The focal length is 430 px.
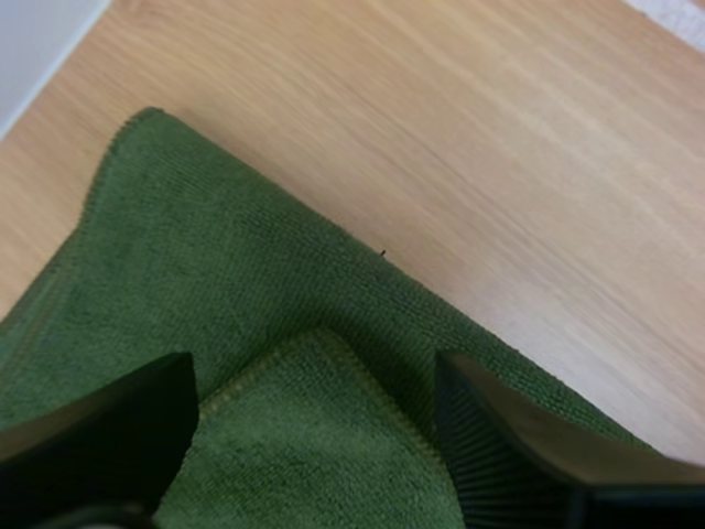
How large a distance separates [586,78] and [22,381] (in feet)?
0.761

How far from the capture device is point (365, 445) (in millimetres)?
134

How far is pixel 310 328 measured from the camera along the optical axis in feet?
0.459

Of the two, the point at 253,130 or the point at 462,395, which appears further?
the point at 253,130

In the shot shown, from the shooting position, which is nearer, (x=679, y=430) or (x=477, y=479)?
(x=477, y=479)

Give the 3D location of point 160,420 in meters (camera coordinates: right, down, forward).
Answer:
(-0.047, 0.037, 0.100)

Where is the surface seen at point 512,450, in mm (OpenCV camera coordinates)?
(24, 30, 68)

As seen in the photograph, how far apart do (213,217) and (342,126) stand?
56 mm

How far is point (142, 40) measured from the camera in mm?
164

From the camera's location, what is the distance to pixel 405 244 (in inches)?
5.80

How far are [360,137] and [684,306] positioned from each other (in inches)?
4.78

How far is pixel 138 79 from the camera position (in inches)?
6.43

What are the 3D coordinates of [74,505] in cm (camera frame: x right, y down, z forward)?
(-4.7, 4.0, 7.0)

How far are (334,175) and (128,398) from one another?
0.312 feet

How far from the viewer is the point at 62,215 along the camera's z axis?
0.164 meters

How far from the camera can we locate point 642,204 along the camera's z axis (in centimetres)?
14.1

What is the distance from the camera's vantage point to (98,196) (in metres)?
0.149

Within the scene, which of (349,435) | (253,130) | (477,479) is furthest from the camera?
(253,130)

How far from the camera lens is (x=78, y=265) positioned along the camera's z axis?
15.9 centimetres

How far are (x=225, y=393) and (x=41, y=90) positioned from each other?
0.461 feet

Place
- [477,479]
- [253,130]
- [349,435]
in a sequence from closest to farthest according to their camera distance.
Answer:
1. [477,479]
2. [349,435]
3. [253,130]

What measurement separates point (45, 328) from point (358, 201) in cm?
12.7

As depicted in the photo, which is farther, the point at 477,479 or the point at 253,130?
the point at 253,130
